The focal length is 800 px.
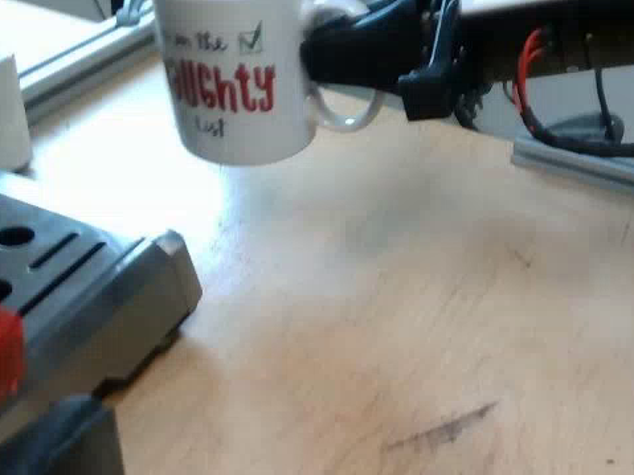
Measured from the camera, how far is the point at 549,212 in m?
0.56

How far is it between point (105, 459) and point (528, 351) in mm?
359

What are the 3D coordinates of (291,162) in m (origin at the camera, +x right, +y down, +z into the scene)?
(-0.018, -0.055, 0.587)

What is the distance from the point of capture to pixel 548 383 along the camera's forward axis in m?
0.42

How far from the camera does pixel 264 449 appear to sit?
372 millimetres

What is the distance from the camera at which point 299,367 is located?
1.369ft

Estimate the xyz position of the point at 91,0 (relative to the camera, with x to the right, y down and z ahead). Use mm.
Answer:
(-352, -372, 1315)

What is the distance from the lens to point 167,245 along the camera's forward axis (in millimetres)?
407

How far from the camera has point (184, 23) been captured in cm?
40.1

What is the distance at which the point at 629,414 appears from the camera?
0.41 m

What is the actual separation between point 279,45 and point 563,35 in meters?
0.14

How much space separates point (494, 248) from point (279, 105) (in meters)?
0.18

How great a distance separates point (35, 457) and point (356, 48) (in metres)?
0.32

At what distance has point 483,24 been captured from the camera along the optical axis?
0.36m

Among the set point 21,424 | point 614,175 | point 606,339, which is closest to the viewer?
point 21,424

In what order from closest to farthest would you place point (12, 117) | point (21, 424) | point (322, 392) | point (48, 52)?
point (21, 424)
point (322, 392)
point (12, 117)
point (48, 52)

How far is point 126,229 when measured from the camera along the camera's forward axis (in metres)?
0.41

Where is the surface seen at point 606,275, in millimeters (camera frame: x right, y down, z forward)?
(184, 24, 501)

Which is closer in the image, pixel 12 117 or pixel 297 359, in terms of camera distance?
pixel 297 359

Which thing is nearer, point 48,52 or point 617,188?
point 617,188

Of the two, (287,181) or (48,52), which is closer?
(287,181)

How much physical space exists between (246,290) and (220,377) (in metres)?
0.07

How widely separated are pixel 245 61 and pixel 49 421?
0.32 m
